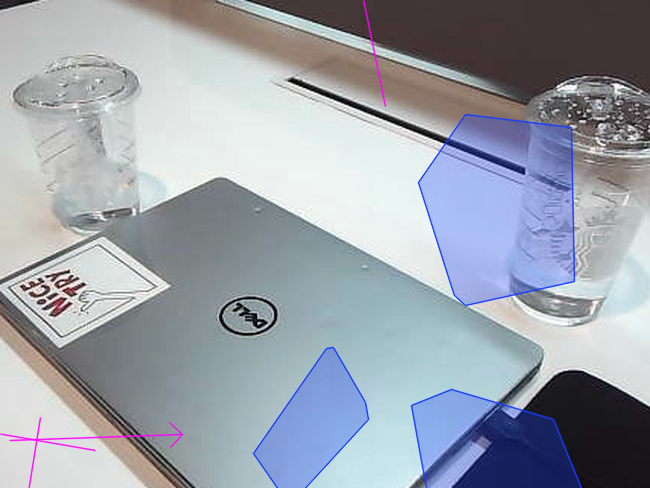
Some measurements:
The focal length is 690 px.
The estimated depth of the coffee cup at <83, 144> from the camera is 521 millimetres.
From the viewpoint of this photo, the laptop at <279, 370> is 431 millimetres away.
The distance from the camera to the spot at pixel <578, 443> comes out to 412 millimetres.
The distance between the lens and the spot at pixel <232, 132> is 742 millimetres.
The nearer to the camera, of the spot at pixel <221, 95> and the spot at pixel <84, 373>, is the spot at pixel <84, 373>.
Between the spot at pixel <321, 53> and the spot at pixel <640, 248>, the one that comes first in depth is the spot at pixel <640, 248>.
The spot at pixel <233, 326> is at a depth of 462 millimetres.
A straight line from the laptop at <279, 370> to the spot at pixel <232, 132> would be 375 millimetres long.
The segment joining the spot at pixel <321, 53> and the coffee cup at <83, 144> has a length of 481 millimetres.
